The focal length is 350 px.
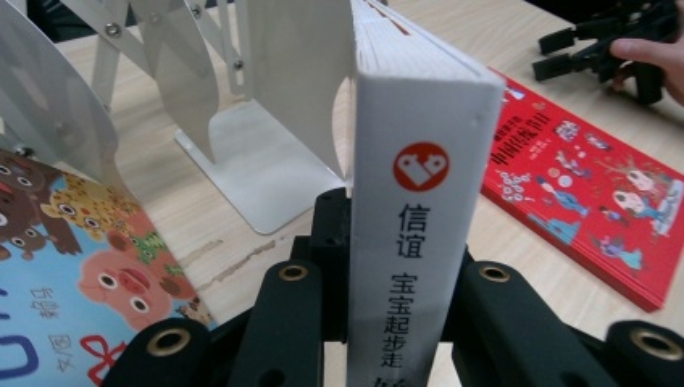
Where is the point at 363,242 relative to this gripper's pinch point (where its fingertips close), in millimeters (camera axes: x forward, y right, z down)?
(-55, -6, 1)

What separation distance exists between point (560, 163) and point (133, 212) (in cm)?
36.4

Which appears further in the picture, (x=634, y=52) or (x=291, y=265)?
(x=634, y=52)

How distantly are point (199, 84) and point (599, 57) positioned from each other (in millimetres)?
419

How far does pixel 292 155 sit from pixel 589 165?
0.28m

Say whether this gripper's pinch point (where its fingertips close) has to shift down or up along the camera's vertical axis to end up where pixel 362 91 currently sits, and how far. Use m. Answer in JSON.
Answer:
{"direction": "up", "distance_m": 0.021}

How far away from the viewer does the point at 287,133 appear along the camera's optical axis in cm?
32.4

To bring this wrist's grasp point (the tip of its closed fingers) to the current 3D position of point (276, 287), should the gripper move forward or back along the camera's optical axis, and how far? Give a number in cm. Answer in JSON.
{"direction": "back", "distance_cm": 4.6}

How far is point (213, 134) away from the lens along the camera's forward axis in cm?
31.2

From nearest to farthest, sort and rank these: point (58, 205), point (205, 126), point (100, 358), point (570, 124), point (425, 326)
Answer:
point (425, 326)
point (100, 358)
point (58, 205)
point (205, 126)
point (570, 124)

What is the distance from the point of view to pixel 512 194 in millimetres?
298

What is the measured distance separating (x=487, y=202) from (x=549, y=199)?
5.2 centimetres

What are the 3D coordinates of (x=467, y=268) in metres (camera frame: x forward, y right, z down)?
(0.075, 0.027, 0.016)

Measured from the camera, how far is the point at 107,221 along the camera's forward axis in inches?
8.02

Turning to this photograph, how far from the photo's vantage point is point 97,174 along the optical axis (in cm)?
23.0

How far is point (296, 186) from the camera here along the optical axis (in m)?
0.29

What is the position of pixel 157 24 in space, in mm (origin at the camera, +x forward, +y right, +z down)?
(202, -107, -98)

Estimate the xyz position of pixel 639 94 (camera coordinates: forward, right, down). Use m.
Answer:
(0.422, 0.362, -0.121)

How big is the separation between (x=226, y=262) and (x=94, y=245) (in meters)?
0.08

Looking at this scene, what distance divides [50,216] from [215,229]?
0.328 feet

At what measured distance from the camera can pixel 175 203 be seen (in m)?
0.26

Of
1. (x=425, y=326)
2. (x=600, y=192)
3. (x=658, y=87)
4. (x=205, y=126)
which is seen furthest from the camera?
(x=658, y=87)

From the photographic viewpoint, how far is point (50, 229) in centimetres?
16.2

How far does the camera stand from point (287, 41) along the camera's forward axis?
0.26 m

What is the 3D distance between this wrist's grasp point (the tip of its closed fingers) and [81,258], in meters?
0.14

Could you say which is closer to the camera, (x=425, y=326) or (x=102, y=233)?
(x=425, y=326)

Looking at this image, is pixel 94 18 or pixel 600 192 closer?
pixel 94 18
